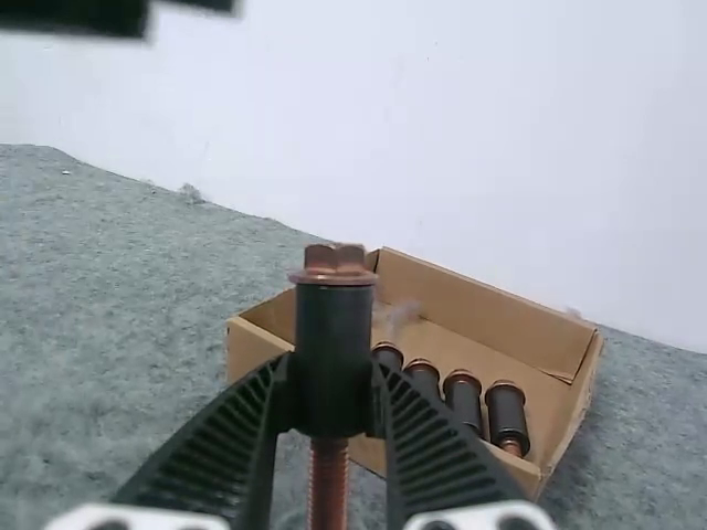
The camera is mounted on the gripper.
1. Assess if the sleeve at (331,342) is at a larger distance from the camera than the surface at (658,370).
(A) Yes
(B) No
(B)
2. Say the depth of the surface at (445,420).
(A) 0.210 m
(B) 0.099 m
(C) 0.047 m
(B)
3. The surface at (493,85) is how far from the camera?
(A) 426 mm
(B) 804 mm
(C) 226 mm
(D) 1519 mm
(A)
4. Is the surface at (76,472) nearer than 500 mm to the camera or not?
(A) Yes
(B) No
(A)
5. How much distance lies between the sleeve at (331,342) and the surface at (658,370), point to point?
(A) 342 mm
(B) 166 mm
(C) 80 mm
(A)
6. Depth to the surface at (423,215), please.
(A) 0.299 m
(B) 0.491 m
(B)
